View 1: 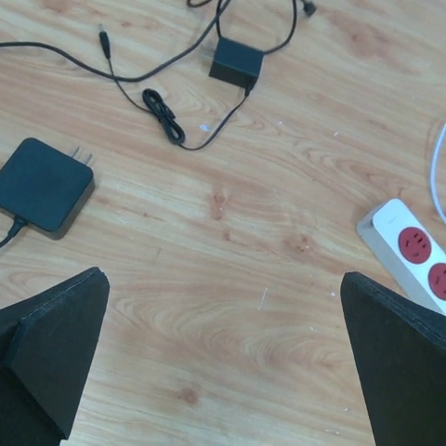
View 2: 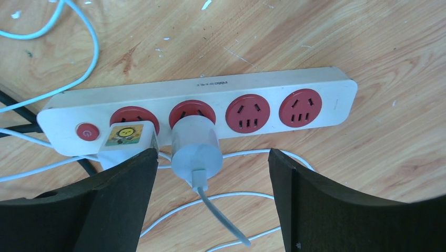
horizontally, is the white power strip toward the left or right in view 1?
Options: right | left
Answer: right
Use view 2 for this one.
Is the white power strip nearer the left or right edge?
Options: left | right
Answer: left
